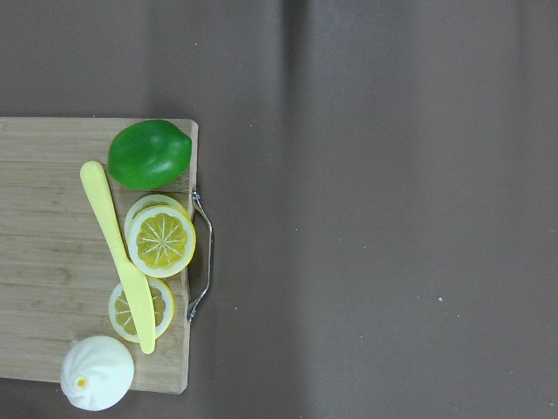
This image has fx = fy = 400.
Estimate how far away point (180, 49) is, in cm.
37.3
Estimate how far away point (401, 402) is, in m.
0.345
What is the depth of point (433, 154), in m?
0.348
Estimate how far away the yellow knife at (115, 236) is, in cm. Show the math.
Physical size: about 16.9 cm
Edge pixels: (89, 161), (154, 344)
Apparent size = sqrt((154 - 89)^2 + (344 - 161)^2) = 194 px
Depth = focal length * physical size / apparent size = 400 * 16.9 / 194 = 34.8 cm
